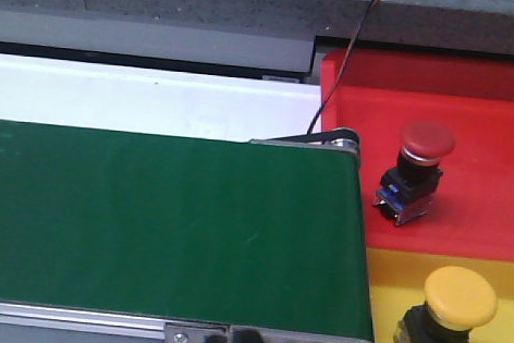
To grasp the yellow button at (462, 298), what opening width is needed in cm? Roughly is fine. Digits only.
4
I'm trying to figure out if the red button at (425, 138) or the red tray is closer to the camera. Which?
red button
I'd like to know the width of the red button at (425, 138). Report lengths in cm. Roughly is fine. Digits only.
3
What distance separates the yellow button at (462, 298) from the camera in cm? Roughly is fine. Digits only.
29
